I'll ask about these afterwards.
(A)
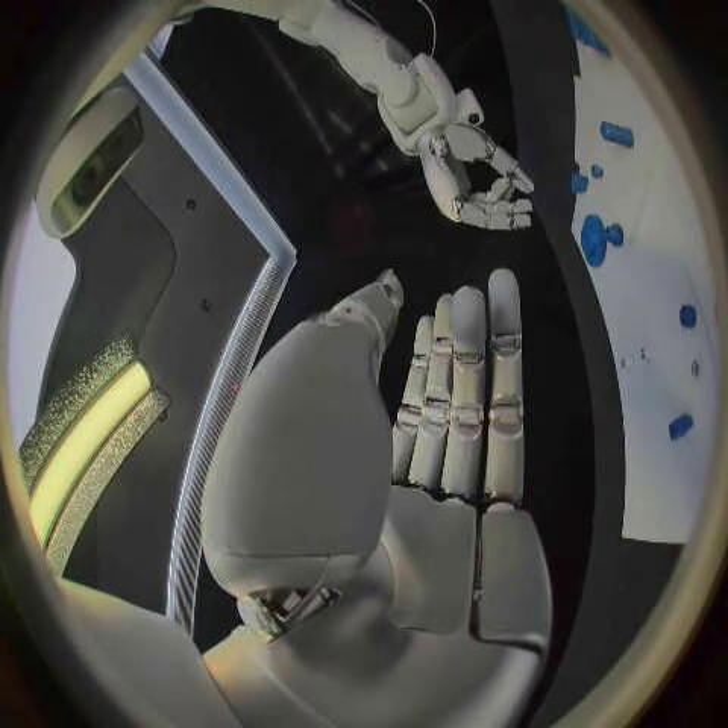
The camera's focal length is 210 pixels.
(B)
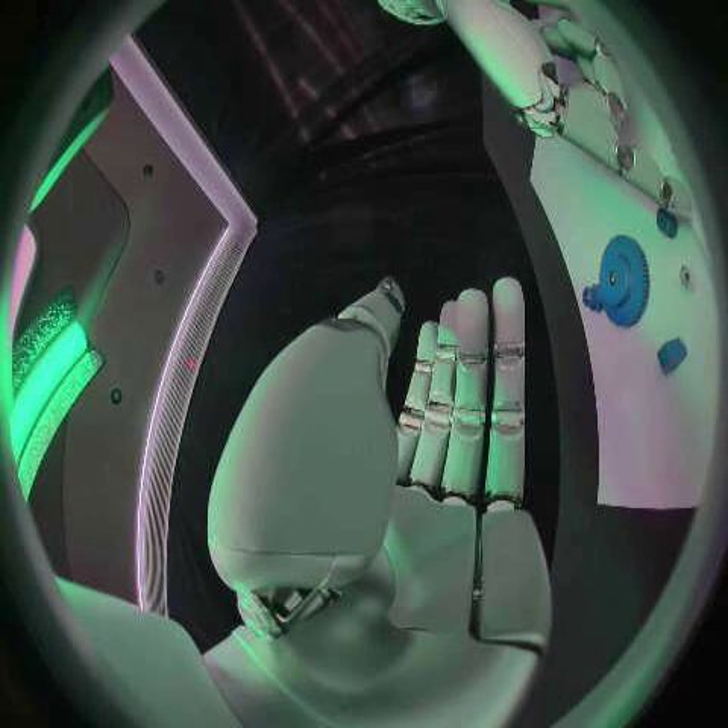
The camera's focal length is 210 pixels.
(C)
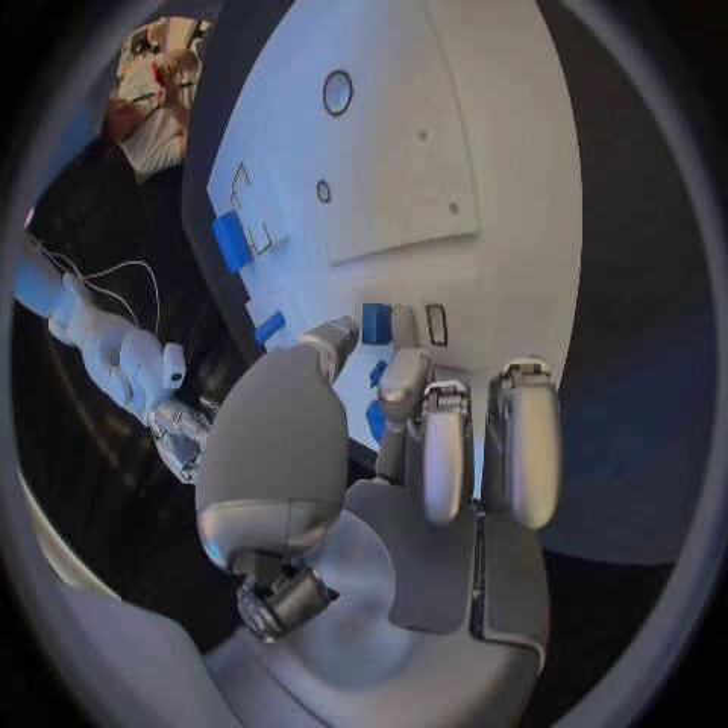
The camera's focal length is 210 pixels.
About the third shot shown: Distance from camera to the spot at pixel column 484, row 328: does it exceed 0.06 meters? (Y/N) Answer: Y
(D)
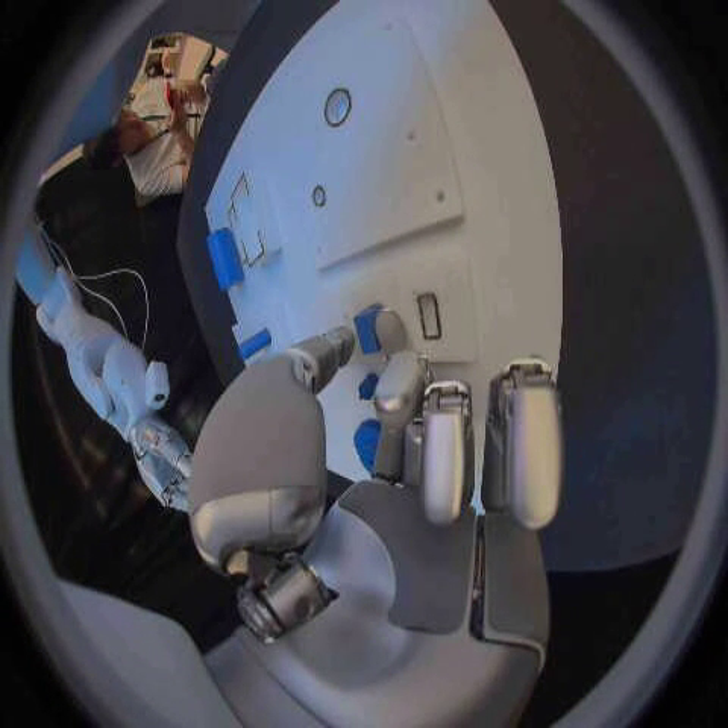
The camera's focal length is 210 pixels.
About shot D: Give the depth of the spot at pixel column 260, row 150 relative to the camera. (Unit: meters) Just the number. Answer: 0.14
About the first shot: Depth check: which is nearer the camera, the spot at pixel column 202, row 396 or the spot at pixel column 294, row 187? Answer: spot at pixel column 202, row 396
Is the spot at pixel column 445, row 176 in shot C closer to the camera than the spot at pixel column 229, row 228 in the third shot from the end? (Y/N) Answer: Y
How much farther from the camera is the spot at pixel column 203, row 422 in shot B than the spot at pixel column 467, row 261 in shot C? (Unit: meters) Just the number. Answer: 0.83
